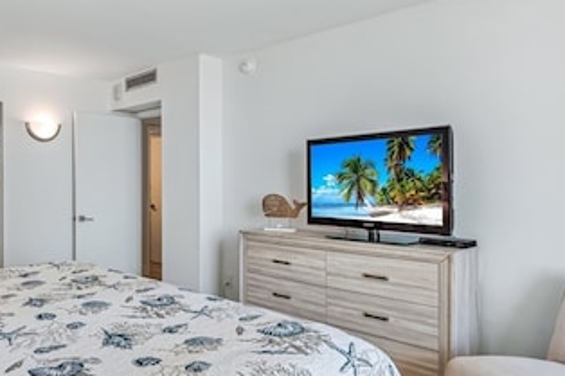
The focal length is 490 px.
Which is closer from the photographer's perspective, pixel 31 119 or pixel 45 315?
pixel 45 315

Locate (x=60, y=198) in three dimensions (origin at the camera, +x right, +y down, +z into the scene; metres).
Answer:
(-2.22, 0.11, 4.54)

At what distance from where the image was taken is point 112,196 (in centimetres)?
489

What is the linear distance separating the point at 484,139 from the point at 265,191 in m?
1.65

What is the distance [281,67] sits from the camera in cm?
402

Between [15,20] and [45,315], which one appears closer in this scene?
[45,315]

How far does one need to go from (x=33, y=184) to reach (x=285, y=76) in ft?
8.44

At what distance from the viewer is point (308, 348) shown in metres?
1.51

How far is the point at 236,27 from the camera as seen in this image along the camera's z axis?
11.6 feet

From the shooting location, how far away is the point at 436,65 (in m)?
3.30

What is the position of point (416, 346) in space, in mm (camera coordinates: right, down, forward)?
(693, 867, 2901)

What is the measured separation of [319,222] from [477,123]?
1.13m

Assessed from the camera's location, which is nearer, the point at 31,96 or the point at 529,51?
the point at 529,51

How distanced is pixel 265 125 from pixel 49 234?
7.75 ft

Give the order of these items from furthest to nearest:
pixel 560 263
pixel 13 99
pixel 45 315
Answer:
pixel 13 99 → pixel 560 263 → pixel 45 315

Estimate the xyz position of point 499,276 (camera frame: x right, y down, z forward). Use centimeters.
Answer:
(117, 50, 309)

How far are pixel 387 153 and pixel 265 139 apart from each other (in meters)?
1.21

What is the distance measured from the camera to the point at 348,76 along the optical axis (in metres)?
3.67

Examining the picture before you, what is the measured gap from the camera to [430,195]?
303 cm

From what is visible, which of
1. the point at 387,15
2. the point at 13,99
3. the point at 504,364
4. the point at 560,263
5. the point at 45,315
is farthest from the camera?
the point at 13,99

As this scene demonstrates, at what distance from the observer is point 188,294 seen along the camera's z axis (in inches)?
83.5

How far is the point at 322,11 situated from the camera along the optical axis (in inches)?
132

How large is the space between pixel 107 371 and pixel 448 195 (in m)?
2.23
